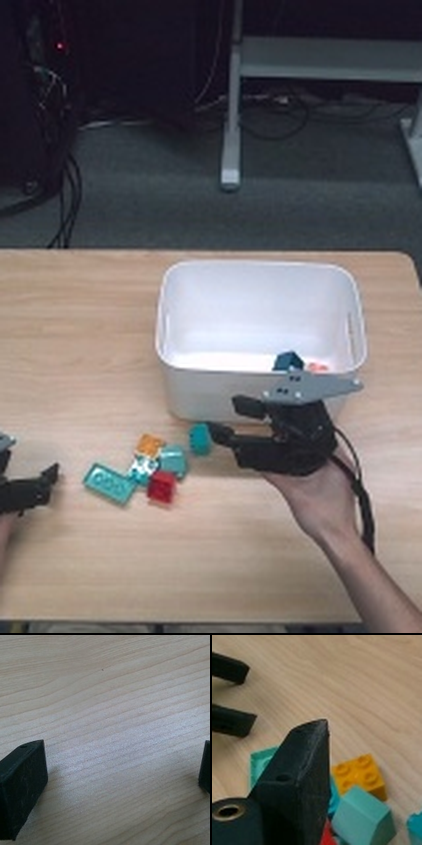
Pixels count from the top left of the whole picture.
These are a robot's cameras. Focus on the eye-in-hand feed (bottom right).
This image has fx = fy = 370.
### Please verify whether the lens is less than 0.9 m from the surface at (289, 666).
yes

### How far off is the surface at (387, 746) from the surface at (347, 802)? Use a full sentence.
The segment joining the surface at (347, 802) and the surface at (387, 746) has a length of 80 mm.

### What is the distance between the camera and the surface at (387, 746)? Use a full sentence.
In this image, the depth of the surface at (387, 746) is roughly 292 mm.

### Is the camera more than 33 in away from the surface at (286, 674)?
no

